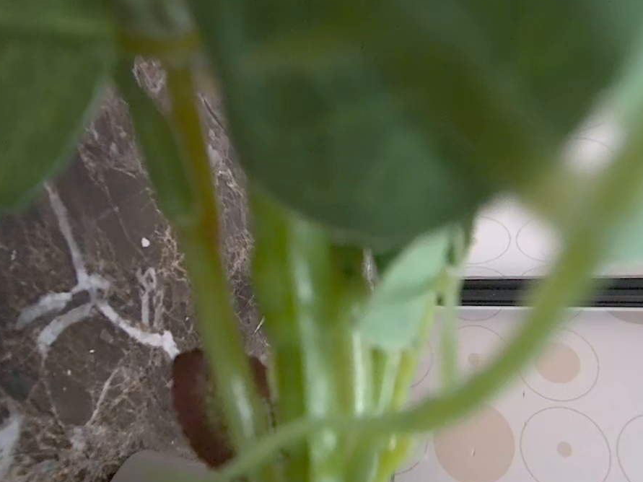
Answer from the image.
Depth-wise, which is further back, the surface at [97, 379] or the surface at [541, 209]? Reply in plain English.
As for the surface at [97, 379] and the surface at [541, 209], the farther away is the surface at [97, 379].
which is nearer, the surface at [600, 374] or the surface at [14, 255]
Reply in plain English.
Measured from the camera, the closer of the surface at [600, 374] and the surface at [14, 255] is the surface at [14, 255].
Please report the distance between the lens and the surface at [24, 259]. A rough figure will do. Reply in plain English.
The surface at [24, 259] has a depth from the camera of 14 cm.
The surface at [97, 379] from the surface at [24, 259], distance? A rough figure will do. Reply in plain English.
Straight-line distance, the surface at [97, 379] to the surface at [24, 259]: 4 cm.
